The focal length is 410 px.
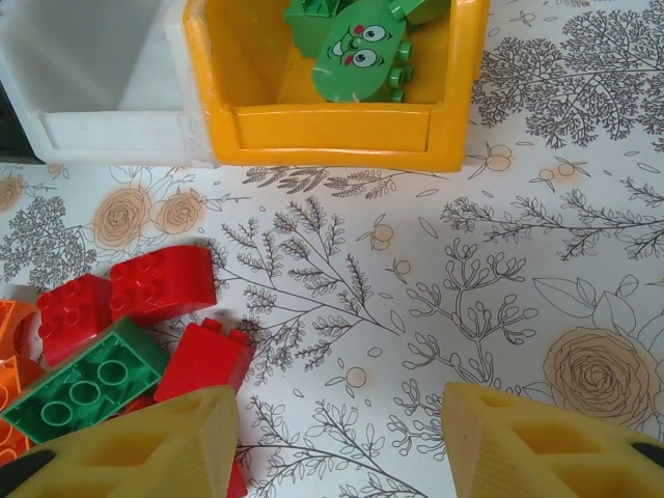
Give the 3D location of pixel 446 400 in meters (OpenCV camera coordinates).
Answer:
(0.025, 0.034, 0.091)

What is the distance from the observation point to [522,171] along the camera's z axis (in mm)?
193

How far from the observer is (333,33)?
204 mm

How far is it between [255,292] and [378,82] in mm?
118

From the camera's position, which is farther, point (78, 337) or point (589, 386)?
point (78, 337)

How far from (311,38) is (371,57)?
53 millimetres

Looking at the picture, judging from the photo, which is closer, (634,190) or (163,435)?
(163,435)

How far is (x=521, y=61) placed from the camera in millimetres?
214

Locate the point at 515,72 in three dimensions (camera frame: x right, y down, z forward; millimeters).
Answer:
(95, -94, 213)

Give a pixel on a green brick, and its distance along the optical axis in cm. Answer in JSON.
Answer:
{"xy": [89, 384], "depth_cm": 18.6}

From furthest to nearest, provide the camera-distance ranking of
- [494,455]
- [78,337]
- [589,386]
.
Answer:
1. [78,337]
2. [589,386]
3. [494,455]

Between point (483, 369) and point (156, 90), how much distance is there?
10.37 inches

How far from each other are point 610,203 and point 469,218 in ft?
0.199

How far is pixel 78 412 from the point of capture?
188 millimetres

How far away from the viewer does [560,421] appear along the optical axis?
70 mm

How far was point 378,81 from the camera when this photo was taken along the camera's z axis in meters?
0.190

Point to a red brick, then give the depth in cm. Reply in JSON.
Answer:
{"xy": [164, 280], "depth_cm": 20.0}

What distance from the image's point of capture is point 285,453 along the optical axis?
0.579 ft

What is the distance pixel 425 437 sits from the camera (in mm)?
165
